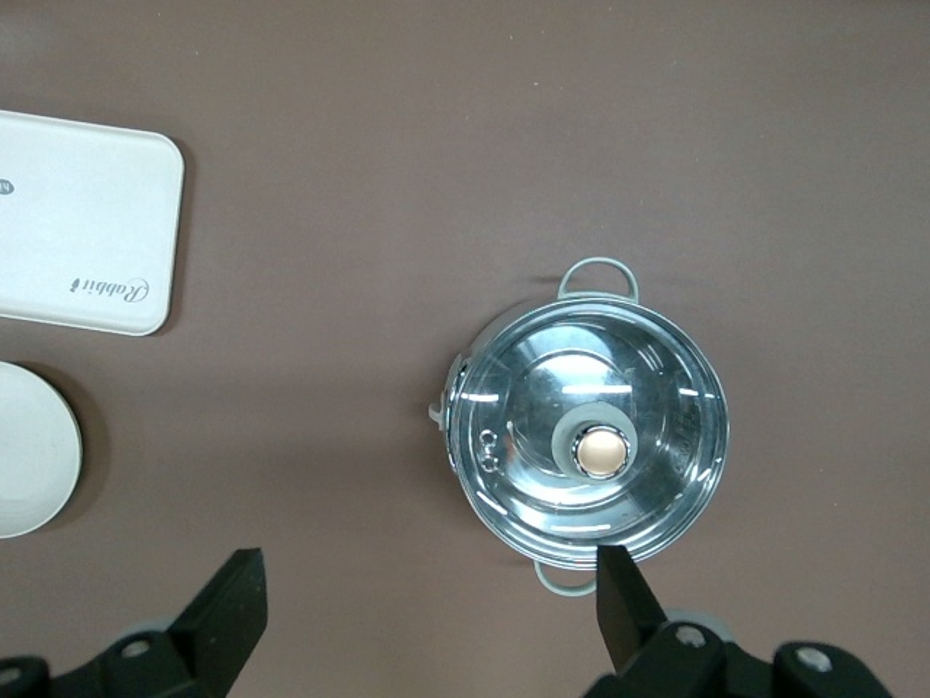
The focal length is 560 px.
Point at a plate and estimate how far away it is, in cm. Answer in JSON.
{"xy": [39, 435], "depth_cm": 62.8}
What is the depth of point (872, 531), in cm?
61.9
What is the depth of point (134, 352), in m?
0.623
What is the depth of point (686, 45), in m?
0.588
